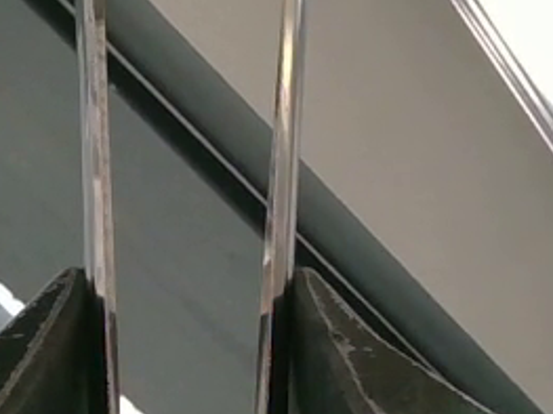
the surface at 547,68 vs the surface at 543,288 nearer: surface at 547,68
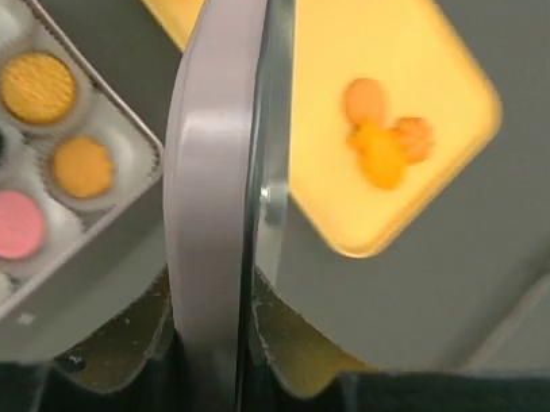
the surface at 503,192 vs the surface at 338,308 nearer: surface at 338,308
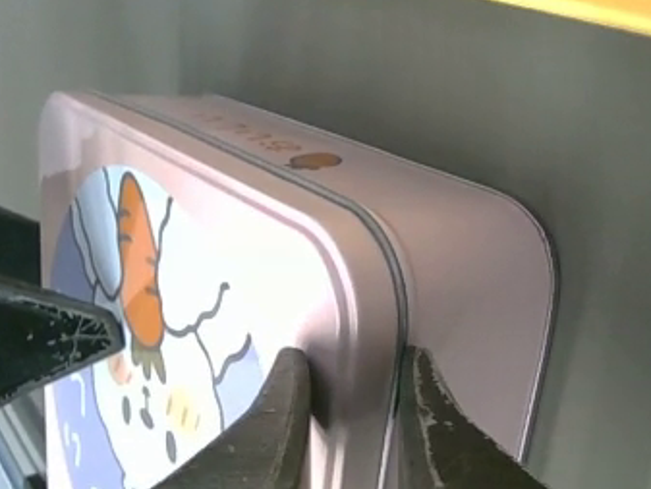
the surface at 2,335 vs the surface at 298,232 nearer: surface at 298,232
